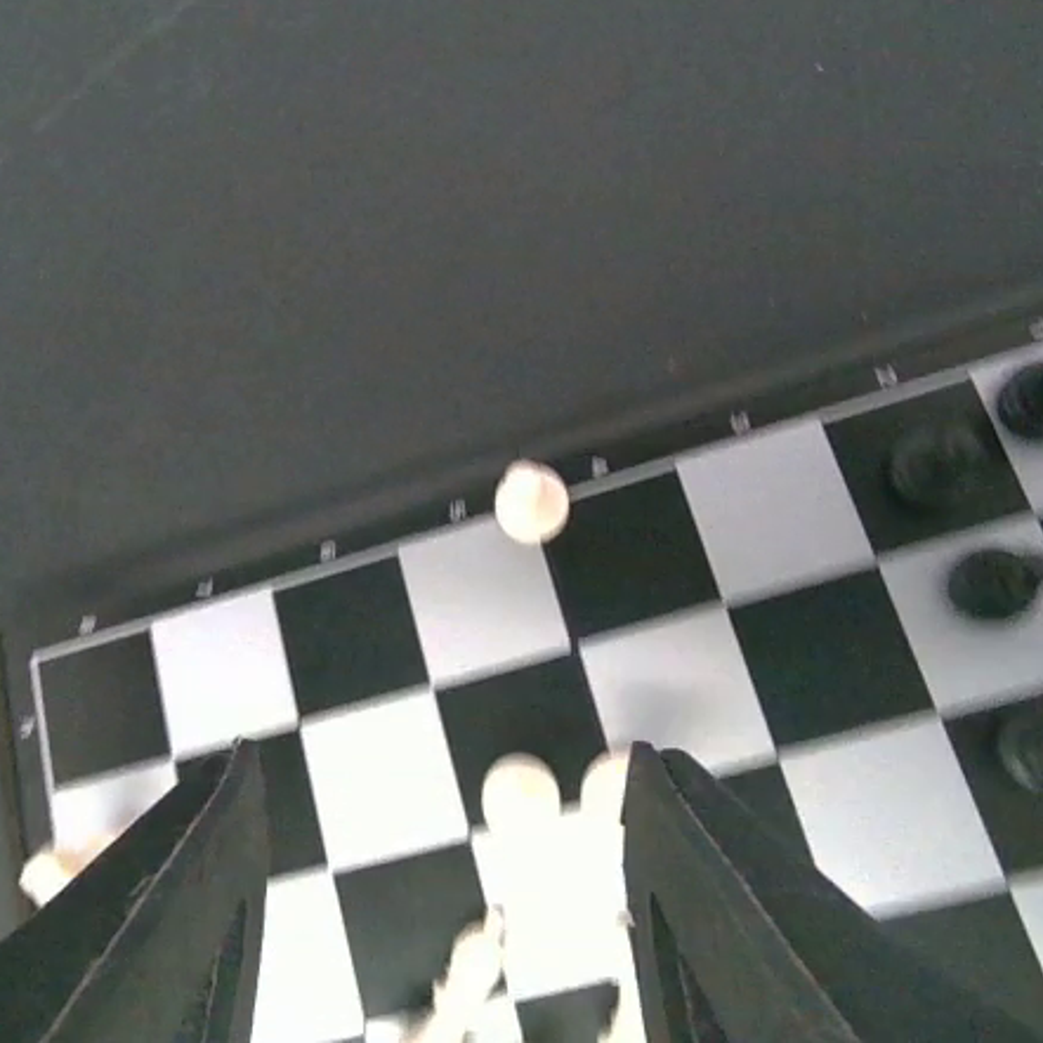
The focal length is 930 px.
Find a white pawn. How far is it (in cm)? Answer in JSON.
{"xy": [529, 494], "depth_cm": 20.1}
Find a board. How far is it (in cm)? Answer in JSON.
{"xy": [735, 605], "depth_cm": 19.1}
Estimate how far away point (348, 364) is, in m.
0.24
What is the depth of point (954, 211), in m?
0.21
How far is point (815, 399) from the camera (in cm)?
19.8
